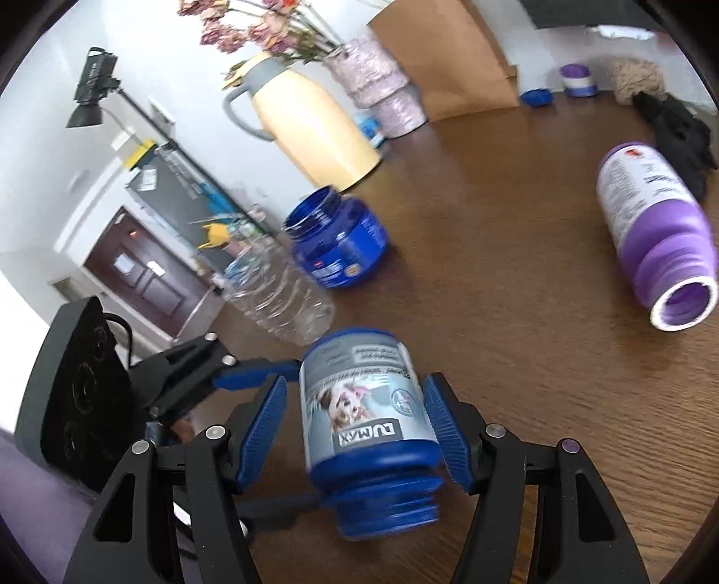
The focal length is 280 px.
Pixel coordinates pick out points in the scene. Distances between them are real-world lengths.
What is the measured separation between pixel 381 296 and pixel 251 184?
1.620m

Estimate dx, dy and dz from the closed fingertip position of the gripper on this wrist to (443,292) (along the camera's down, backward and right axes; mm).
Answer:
(-45, -65, 62)

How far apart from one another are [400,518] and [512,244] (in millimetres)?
185

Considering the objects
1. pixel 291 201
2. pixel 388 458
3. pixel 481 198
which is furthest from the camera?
pixel 291 201

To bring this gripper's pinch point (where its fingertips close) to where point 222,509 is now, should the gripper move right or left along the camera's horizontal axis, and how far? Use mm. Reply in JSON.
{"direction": "left", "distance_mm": 29}

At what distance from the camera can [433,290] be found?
0.200 m

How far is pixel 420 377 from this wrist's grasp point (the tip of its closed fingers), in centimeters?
5.3

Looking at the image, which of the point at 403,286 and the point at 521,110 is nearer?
the point at 403,286

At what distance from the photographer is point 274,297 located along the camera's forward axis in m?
0.219

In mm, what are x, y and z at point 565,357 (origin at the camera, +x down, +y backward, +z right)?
(28, -112, 109)

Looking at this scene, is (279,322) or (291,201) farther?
(291,201)

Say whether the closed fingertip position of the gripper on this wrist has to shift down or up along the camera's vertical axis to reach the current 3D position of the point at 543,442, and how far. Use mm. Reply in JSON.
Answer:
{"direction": "down", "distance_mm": 29}

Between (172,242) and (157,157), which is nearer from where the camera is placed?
(157,157)

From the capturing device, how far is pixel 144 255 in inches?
117.89

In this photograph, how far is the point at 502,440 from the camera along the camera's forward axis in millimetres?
63

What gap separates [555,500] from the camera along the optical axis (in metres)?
0.045

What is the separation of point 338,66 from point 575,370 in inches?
22.98

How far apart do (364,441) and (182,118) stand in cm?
201.5

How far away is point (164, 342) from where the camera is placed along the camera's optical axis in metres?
3.205

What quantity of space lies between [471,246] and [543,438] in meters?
0.151

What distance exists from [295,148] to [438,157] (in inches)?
9.45

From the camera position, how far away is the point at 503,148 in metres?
0.258

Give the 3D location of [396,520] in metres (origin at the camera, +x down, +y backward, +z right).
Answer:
(0.072, -0.071, 0.013)

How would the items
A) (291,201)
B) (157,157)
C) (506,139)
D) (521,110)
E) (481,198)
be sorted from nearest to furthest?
1. (481,198)
2. (506,139)
3. (521,110)
4. (291,201)
5. (157,157)

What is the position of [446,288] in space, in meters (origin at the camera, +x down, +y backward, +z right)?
(-0.012, -0.194, 0.065)

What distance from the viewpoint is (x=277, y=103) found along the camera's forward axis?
0.353 metres

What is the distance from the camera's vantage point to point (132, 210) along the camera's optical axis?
2.696 metres
